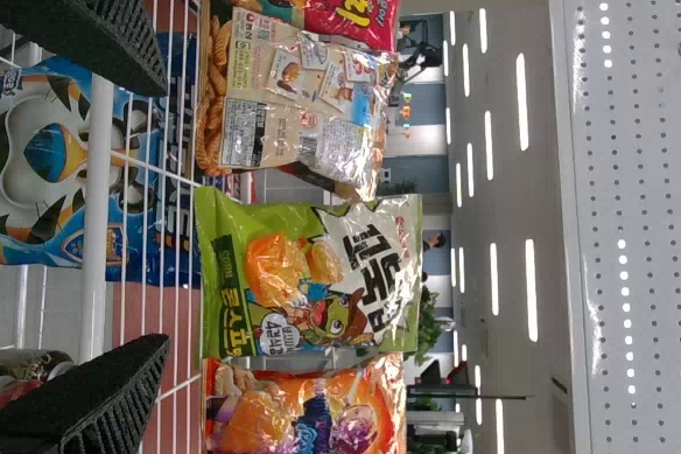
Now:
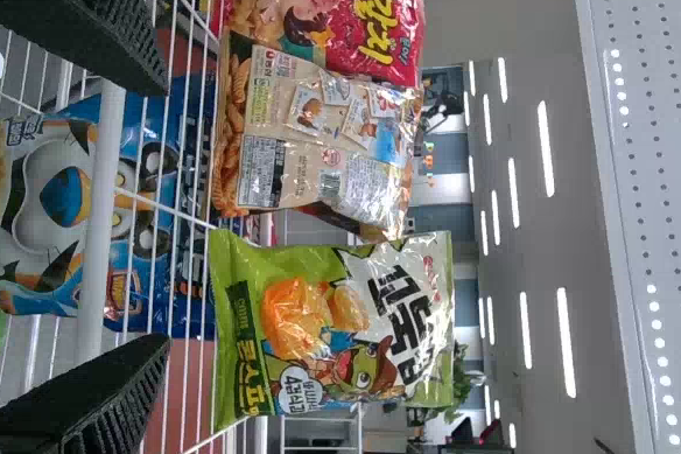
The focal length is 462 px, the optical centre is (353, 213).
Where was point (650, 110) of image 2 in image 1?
[608, 78]
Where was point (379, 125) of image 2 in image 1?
[355, 89]
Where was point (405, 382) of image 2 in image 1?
[374, 329]
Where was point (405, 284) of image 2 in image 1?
[377, 241]
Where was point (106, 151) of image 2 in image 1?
[100, 118]
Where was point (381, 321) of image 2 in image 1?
[354, 274]
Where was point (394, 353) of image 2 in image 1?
[365, 303]
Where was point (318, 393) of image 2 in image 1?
[296, 338]
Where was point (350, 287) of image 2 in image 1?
[326, 243]
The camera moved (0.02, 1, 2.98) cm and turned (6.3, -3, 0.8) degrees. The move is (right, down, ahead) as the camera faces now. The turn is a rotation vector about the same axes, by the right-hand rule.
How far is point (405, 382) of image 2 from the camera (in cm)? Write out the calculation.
In image 1: (374, 329)
Lens distortion: small
With the camera's turn undone = (374, 329) rotated by (-6.3, 3, -0.8) degrees = (402, 385)
Shift in x = 402 - 405 = -3 px, too small to triangulate
Depth by eye ≈ 41.0 cm
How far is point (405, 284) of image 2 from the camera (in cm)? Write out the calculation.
In image 1: (377, 241)
Lens distortion: small
With the camera's turn undone = (377, 241) rotated by (-6.3, 3, -0.8) degrees = (403, 292)
Shift in y = 292 - 284 = 8 px, too small to triangulate
Depth by eye ≈ 42.6 cm
